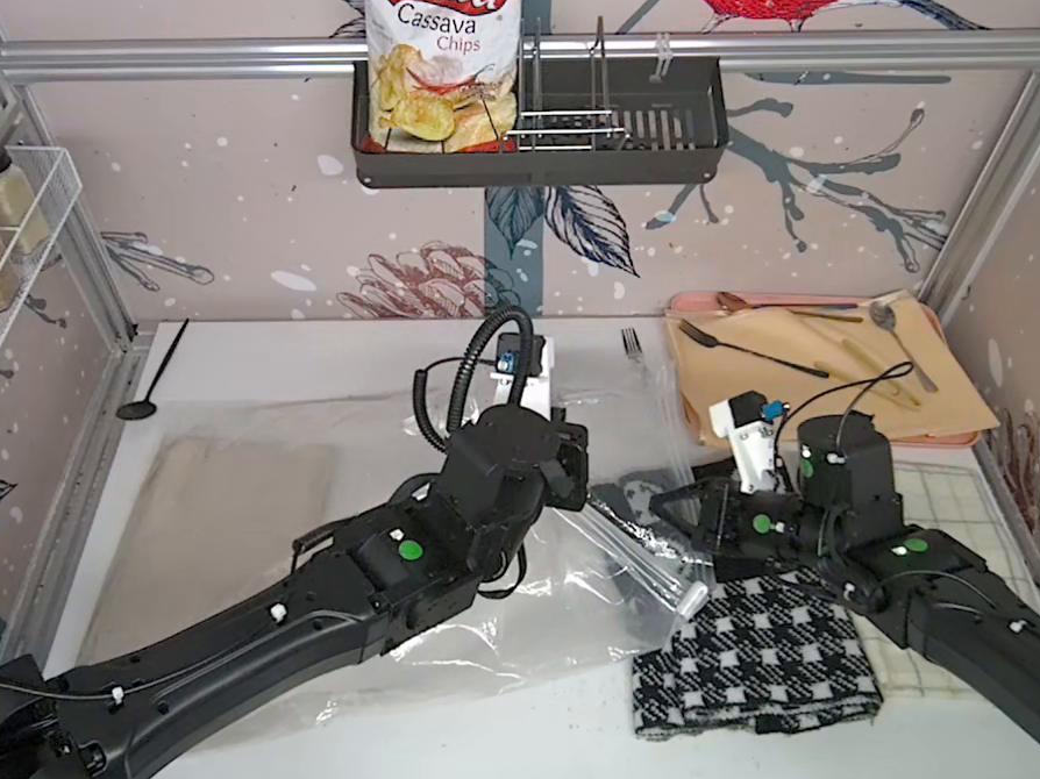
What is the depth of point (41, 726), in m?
0.466
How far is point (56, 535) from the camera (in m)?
1.075
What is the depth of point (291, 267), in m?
1.227
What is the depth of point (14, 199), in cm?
83.6
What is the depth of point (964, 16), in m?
0.958
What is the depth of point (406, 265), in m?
1.221
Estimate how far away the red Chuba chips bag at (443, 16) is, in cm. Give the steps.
Edges: (364, 16), (522, 16)
True span ≈ 15.7 cm
Apparent span = 522 - 364 = 158 px
Focal length ≈ 850 px
Depth = focal length · true span / apparent span = 850 · 15.7 / 158 = 84.5 cm
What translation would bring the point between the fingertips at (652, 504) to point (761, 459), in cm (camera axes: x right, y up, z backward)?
8.5, 4.8, 6.5
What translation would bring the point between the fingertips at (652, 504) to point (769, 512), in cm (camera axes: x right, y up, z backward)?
7.9, 0.7, 10.3
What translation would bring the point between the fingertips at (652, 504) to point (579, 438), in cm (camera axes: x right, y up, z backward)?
-9.0, 7.3, 17.1
